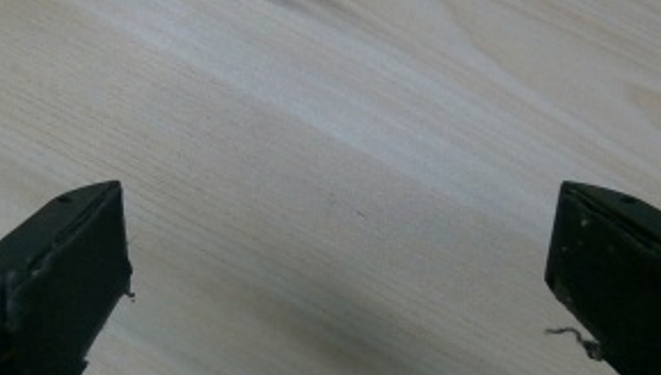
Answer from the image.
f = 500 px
From the lens, the surface at (193, 126) is about 15.0 cm away.
With the surface at (200, 99) set to zero depth, the surface at (655, 30) sits at 3.1 cm.
The straight-line distance between the surface at (193, 126) and the surface at (655, 30) is 16.6 cm.
